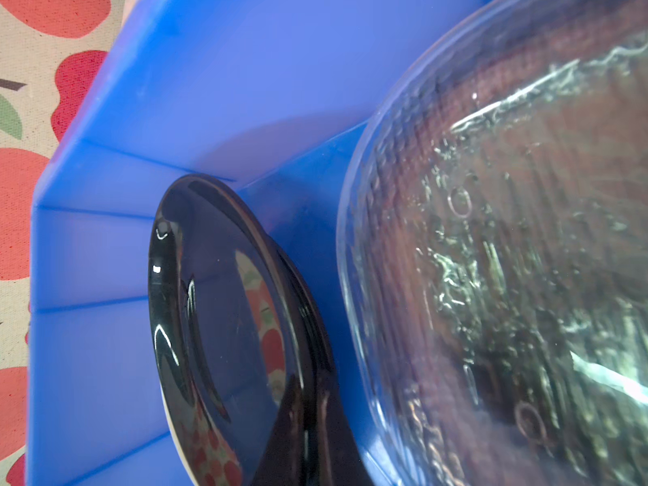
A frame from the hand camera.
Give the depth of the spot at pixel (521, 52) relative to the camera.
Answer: Somewhere near 7.4 cm.
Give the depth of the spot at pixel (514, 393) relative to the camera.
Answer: Roughly 8.6 cm from the viewpoint.
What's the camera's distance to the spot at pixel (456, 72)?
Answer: I'd say 8.0 cm.
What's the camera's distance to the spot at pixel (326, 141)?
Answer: It's about 14.3 cm away.
